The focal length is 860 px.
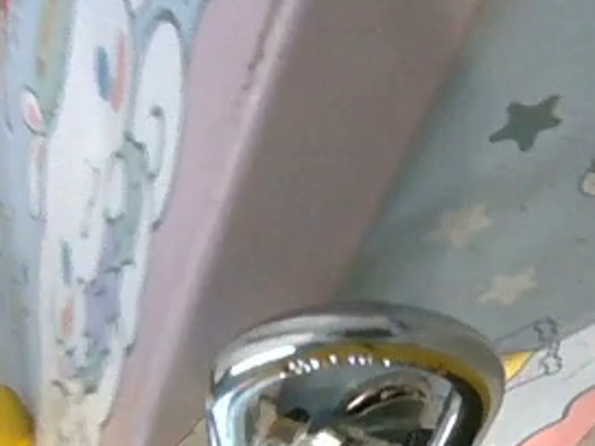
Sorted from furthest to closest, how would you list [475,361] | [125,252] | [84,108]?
[84,108] > [125,252] > [475,361]

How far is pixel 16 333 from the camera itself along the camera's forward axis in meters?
0.185

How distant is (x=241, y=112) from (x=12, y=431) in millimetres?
119

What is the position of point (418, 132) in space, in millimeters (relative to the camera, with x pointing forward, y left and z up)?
(76, -11, 8)

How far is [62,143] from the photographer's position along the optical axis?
0.139 meters

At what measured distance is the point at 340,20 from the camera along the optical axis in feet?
0.218

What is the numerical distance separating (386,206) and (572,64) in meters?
0.022

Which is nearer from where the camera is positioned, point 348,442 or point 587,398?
point 348,442

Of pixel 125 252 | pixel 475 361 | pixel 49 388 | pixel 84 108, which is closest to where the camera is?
pixel 475 361

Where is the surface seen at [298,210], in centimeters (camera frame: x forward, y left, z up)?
(7.7, 0.0, 0.1)

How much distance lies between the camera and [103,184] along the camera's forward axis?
4.43 inches

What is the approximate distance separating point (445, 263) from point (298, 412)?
0.022 metres

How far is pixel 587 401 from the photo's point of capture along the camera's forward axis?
0.120 metres

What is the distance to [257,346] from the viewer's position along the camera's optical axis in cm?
7.9

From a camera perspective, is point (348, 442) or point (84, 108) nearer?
point (348, 442)

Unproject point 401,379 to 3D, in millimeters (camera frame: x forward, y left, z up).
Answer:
(88, -11, -16)

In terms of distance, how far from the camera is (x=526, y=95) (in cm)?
7.7

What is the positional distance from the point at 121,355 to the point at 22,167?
0.083m

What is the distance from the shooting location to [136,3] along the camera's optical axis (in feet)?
0.321

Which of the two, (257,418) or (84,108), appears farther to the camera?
(84,108)

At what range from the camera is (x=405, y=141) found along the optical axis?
7.6cm

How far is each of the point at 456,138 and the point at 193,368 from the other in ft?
0.115
